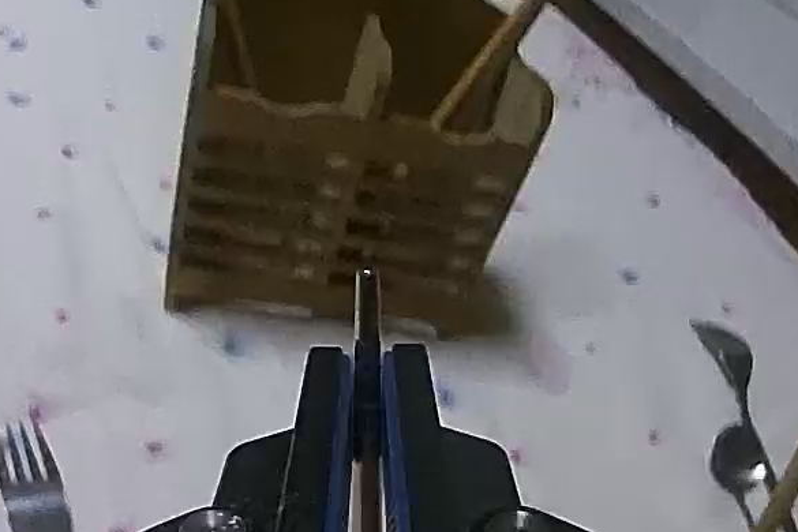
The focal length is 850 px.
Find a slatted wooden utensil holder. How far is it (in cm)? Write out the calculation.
Pixel: (317, 168)
Edge pixels: (190, 90), (543, 135)
Apparent size = √((543 - 190)² + (135 - 90)²) = 356 px
True size ≈ 14.5 cm
Distance from the camera = focal length · true size / apparent size = 850 · 14.5 / 356 = 34.6 cm
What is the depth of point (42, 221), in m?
0.397
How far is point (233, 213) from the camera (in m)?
0.352
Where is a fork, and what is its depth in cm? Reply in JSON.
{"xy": [29, 476], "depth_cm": 28.1}
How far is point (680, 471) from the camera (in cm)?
36.6
